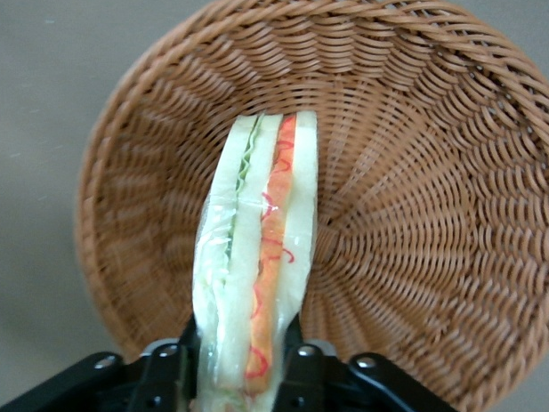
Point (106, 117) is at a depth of 0.190m.
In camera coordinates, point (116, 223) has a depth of 0.223m.
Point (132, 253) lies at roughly 0.236m from the camera.
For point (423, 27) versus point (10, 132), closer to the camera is point (423, 27).
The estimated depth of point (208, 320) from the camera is 0.134m.
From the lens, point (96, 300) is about 0.221m away.
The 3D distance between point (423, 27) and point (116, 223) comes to 0.207m.
